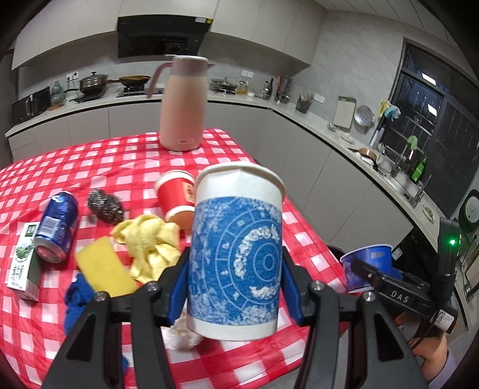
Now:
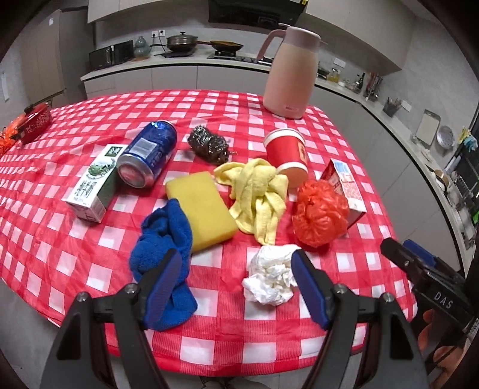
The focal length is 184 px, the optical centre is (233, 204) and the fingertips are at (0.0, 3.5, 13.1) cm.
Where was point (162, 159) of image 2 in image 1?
[68, 233]
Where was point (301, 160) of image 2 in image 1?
[187, 202]
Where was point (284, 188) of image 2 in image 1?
[173, 236]
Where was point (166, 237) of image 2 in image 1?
[83, 307]
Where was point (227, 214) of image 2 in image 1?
[126, 275]
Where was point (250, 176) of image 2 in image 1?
[136, 235]
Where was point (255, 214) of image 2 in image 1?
[151, 268]
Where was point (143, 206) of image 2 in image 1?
[65, 280]
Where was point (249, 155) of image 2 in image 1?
[144, 206]
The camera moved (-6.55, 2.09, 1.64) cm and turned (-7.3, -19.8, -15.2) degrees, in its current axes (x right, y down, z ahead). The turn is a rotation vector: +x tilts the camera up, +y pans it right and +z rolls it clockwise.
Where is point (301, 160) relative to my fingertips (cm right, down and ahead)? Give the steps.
Match in image 1: (187, 202)
Lens distortion: too large to triangulate
Estimated depth ≈ 24.6 cm
Right of the camera ≈ 9.6 cm
Down from the camera ≈ -6.3 cm
From the fingertips = (right, down, depth) − fingertips = (9.6, -6.3, 24.6) − (0.0, 3.5, 13.1) = (9.6, -9.8, 11.5) cm
Between the fingers? no
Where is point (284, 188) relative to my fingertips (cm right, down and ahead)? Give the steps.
Match in image 1: (173, 236)
Lens distortion: too large to triangulate
Estimated depth ≈ 22.9 cm
Right of the camera ≈ 6.5 cm
Down from the camera ≈ -2.0 cm
From the fingertips = (right, down, depth) − fingertips = (6.5, -2.0, 22.9) − (0.0, 3.5, 13.1) = (6.5, -5.5, 9.8) cm
Between the fingers? no
